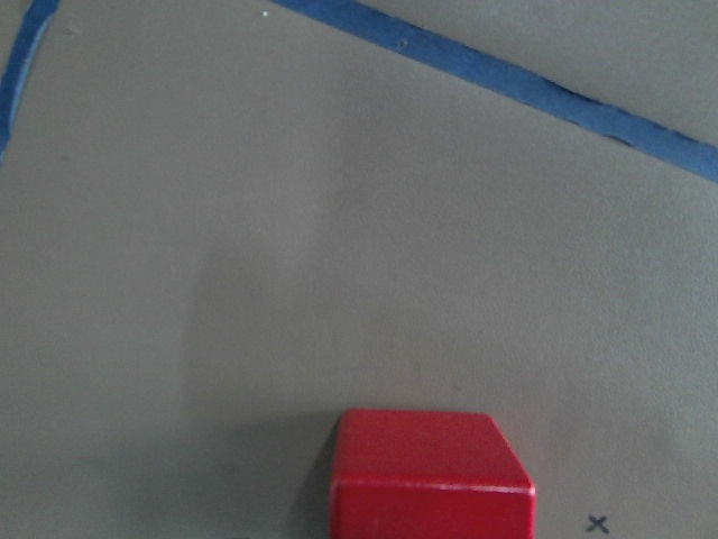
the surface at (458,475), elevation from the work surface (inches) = 1.9
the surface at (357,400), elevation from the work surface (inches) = 0.0
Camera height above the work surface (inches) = 6.8
